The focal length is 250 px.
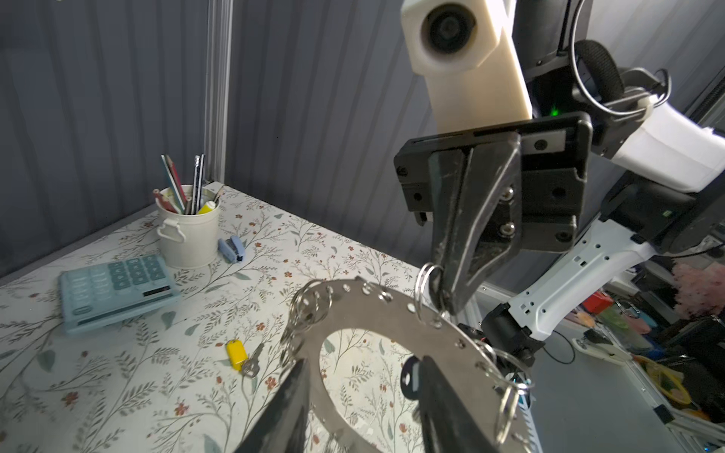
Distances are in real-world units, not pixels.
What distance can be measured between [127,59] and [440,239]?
1.988ft

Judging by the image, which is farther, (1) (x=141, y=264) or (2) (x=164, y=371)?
(1) (x=141, y=264)

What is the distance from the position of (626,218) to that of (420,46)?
1.401 feet

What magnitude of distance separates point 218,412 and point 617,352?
0.937m

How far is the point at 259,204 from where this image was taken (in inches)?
27.93

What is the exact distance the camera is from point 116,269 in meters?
0.403

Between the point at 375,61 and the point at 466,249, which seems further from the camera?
the point at 375,61

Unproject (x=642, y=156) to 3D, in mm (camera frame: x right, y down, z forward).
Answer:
(286, -68, 258)

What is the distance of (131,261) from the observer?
16.84 inches

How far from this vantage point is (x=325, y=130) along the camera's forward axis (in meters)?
0.655

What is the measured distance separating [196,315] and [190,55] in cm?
51.2

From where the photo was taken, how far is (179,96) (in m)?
0.560

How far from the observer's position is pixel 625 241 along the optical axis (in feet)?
1.144

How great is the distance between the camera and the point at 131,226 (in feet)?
1.647

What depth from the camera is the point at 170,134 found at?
0.569 metres

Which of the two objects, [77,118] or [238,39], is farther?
[238,39]

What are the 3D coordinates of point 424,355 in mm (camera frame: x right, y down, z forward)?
(25, 49, 104)

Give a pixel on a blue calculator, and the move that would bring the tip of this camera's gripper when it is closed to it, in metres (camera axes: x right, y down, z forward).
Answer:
[117, 290], offset (-0.362, 0.037, 0.281)

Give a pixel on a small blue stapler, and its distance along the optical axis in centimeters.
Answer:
(231,249), 51.1 centimeters
